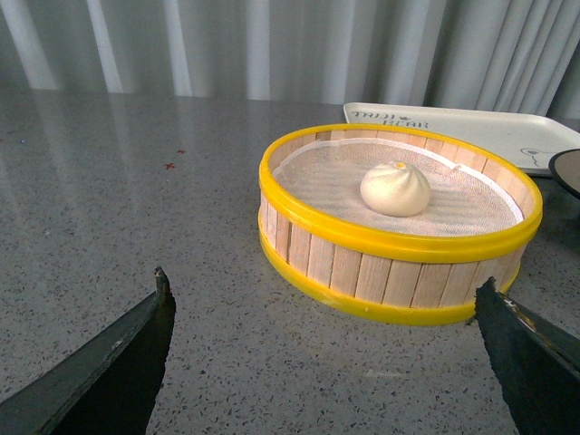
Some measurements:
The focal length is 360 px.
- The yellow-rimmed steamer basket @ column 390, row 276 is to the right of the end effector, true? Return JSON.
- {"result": true}
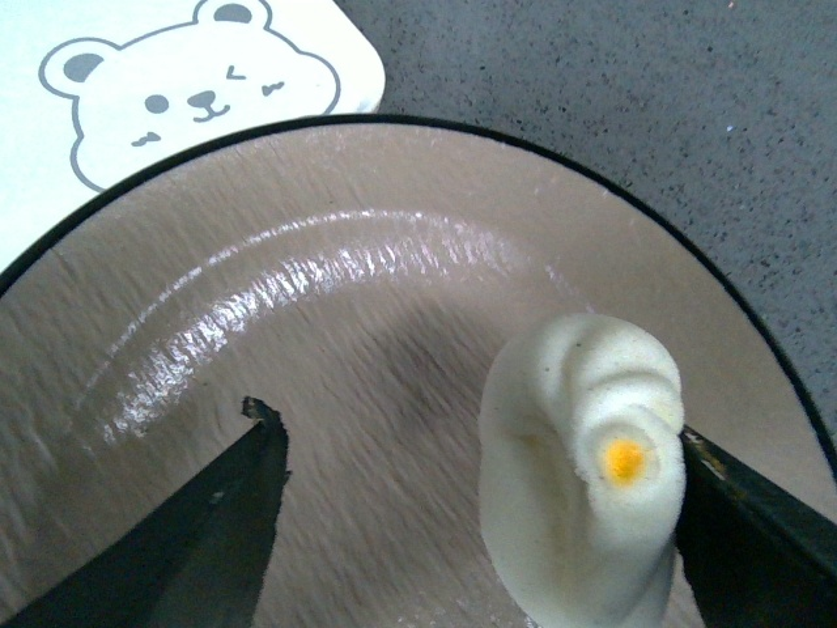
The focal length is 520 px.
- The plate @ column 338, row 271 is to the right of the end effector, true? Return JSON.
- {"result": false}
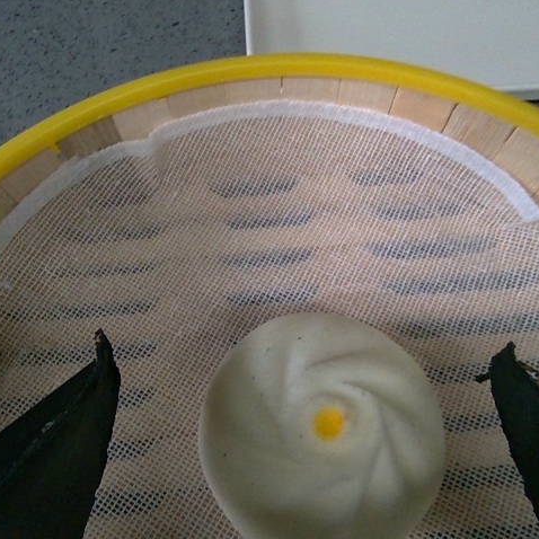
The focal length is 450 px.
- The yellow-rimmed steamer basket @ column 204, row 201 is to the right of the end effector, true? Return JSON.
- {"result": false}
